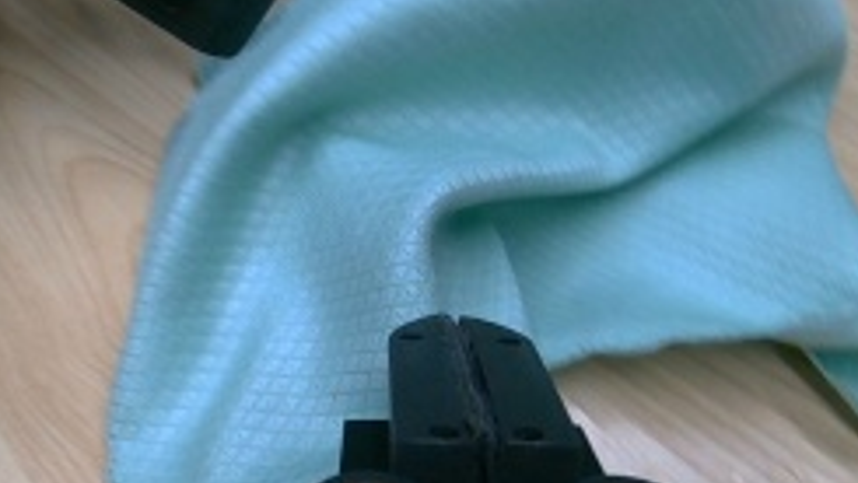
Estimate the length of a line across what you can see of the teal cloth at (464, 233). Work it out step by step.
Actual size ≈ 14.5 cm
Edge pixels: (133, 311), (829, 149)
Size in pixels = √((829 - 133)² + (311 - 149)²) = 715 px
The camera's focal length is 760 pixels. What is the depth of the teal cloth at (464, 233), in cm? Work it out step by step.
Depth = focal length × actual size / size in pixels = 760 × 14.5 / 715 = 15.4 cm
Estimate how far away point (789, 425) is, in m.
0.140
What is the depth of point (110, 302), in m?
0.160
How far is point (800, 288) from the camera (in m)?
0.141
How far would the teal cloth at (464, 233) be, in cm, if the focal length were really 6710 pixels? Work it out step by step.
Depth = focal length × actual size / size in pixels = 6710 × 14.5 / 715 = 136.1 cm
